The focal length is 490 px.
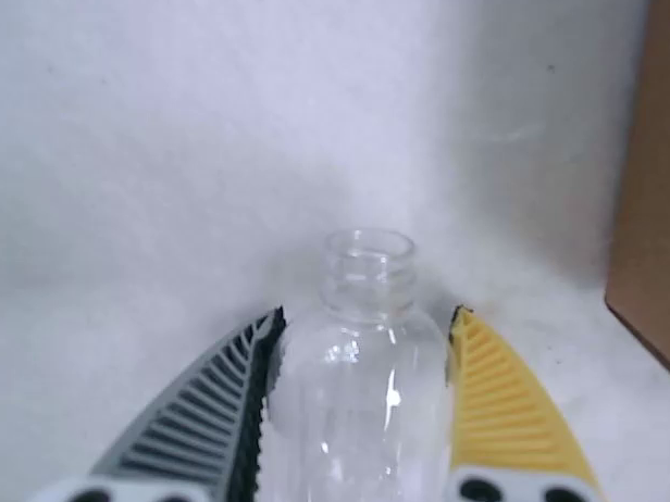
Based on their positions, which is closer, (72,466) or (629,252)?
(629,252)

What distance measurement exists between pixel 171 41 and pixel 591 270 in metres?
0.11

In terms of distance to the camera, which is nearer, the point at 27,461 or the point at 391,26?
the point at 391,26

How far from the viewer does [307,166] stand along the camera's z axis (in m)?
0.11

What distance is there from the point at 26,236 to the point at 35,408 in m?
0.05

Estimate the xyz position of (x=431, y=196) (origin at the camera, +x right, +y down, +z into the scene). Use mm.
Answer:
(22, -13, 114)

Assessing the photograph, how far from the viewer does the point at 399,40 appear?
10.3 centimetres

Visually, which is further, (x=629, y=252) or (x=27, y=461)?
(x=27, y=461)

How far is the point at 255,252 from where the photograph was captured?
0.393 feet

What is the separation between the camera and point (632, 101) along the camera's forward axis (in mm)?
105

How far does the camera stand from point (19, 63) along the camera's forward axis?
107 mm

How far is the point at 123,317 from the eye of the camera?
127mm

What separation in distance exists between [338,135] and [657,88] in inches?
2.52

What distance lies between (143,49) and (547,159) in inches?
3.60

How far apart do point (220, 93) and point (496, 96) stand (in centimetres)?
6.0

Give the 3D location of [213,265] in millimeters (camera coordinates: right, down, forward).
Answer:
(-30, 4, 121)

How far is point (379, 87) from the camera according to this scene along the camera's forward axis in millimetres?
106

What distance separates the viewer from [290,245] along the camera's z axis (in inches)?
4.68

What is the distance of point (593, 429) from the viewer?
0.14 metres

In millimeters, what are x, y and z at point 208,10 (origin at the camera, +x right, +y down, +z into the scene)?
(-26, -50, 102)

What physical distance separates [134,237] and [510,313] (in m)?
0.10
